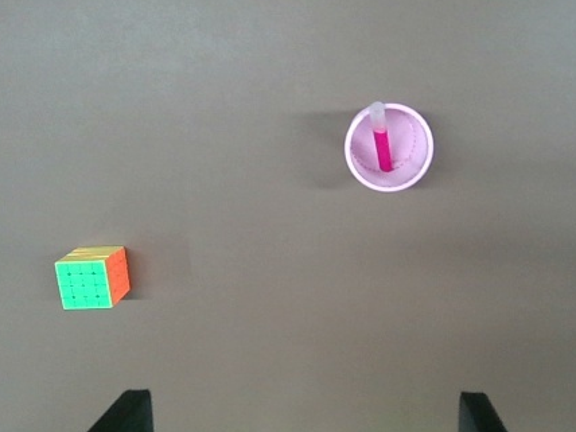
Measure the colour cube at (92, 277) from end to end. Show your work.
Actual size ≈ 7.8 cm
Edge pixels: (89, 246), (96, 307)
Size in the image = √((96 - 89)² + (307 - 246)²) = 61 px
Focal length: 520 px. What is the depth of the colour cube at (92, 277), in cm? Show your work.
Depth = focal length × actual size / size in the image = 520 × 7.8 / 61 = 66.5 cm
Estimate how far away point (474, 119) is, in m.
0.62
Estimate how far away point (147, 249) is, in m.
0.67
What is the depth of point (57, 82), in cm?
61.4
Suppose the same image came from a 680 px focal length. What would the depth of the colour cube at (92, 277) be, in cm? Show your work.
Depth = focal length × actual size / size in the image = 680 × 7.8 / 61 = 87.0 cm
